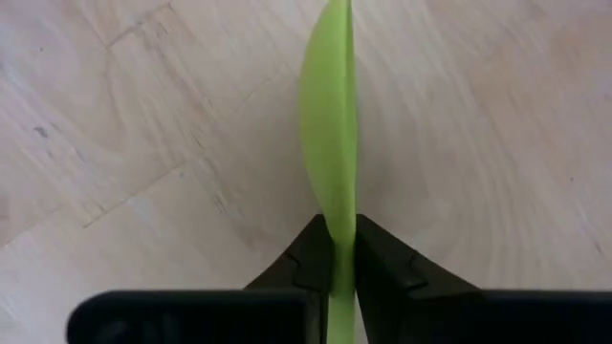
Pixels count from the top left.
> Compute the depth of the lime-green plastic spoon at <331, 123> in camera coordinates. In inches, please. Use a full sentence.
From the look of it, the lime-green plastic spoon at <331, 123> is 3.5 inches from the camera.
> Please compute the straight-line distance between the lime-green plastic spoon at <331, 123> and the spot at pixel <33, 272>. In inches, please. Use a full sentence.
The actual distance between the lime-green plastic spoon at <331, 123> and the spot at pixel <33, 272> is close to 4.2 inches.
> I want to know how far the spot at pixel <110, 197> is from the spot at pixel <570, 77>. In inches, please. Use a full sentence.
The Euclidean distance from the spot at pixel <110, 197> to the spot at pixel <570, 77> measures 5.8 inches.
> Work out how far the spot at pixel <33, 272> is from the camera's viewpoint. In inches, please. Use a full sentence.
The picture puts the spot at pixel <33, 272> at a depth of 3.9 inches.
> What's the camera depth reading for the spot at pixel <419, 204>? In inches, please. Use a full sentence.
The spot at pixel <419, 204> has a depth from the camera of 3.9 inches.
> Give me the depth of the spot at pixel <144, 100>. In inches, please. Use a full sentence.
The scene depth at the spot at pixel <144, 100> is 3.6 inches.
